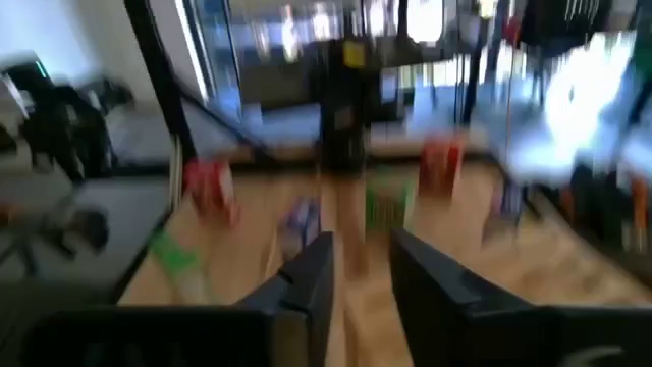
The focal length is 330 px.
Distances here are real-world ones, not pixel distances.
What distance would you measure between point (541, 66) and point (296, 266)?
374.9 cm

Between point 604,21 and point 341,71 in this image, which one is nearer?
point 341,71

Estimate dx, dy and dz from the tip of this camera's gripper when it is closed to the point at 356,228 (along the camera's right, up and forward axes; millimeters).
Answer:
(35, -66, 518)

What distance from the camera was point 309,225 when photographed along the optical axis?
481mm

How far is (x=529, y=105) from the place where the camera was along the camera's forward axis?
3.083 m

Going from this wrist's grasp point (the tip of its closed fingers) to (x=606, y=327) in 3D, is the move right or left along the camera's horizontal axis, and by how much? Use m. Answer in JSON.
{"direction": "right", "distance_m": 0.019}

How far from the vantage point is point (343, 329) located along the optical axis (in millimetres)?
459

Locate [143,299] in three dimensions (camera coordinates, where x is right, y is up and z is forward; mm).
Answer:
(-300, -182, 520)

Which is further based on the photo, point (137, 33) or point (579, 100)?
point (579, 100)

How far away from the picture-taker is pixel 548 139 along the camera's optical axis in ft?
8.392

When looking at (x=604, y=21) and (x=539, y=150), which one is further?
(x=539, y=150)

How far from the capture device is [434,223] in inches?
24.61

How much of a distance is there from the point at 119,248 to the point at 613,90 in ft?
12.092

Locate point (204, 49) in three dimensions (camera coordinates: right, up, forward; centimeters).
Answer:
(-126.9, 133.4, 325.9)

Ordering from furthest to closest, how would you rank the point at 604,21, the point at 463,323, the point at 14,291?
1. the point at 604,21
2. the point at 14,291
3. the point at 463,323

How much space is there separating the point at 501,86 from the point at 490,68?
0.714ft

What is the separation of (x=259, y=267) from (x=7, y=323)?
0.400 m

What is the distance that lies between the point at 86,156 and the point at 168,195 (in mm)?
245

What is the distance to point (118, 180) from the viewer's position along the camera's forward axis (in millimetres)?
818

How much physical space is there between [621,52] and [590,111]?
1.622 feet

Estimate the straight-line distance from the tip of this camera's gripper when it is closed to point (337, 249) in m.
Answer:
0.486

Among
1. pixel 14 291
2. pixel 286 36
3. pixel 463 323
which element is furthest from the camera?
pixel 286 36

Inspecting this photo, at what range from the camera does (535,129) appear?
270.1 cm

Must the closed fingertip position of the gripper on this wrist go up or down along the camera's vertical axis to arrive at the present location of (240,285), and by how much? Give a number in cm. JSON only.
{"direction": "down", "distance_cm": 14.6}

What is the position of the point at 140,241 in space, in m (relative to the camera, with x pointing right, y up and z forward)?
(-0.371, -0.110, 0.634)

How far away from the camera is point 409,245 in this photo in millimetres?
88

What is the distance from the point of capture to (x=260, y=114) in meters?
1.051
